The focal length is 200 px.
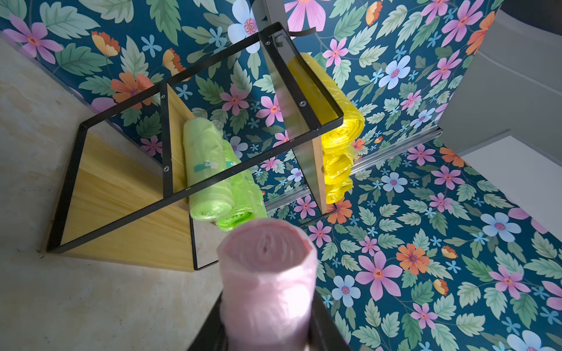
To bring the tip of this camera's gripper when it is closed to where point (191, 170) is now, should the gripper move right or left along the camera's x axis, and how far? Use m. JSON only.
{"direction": "left", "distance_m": 0.101}

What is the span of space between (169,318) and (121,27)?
0.50 m

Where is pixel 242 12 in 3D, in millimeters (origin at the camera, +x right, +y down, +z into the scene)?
(-55, -291, 369)

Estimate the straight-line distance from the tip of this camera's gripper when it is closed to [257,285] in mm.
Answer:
43

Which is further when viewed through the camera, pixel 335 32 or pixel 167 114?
pixel 335 32

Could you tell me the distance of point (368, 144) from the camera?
778 mm

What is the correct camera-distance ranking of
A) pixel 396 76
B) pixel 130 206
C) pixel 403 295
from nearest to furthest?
pixel 130 206 < pixel 396 76 < pixel 403 295

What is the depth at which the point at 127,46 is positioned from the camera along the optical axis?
359mm

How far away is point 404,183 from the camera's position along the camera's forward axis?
2.559 ft

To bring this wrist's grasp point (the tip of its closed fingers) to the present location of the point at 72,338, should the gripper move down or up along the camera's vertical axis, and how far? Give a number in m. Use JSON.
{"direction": "down", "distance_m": 0.126}

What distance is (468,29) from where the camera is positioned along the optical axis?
0.51 m

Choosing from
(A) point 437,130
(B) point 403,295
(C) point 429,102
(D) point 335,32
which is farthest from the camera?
(A) point 437,130

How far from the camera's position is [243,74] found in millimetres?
455

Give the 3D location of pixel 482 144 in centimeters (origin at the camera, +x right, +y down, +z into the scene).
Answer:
(86.5, -12.4, 80.3)

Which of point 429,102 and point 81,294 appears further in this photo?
point 429,102

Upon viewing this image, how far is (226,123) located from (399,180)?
0.71m

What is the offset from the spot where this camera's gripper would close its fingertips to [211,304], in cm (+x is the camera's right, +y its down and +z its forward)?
(-15.4, 25.8, 41.2)

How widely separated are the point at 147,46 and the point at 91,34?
8.0 cm

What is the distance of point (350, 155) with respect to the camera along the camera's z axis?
0.26 metres

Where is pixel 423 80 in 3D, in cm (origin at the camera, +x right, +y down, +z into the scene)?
(46.3, -27.6, 59.7)

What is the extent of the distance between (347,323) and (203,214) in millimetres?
651

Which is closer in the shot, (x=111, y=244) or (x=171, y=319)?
(x=111, y=244)

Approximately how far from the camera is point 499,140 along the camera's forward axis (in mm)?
794

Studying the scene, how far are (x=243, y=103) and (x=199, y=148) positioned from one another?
290mm

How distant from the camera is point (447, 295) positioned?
0.58 metres

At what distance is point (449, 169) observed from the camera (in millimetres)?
756

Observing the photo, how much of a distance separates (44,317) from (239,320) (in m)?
0.30
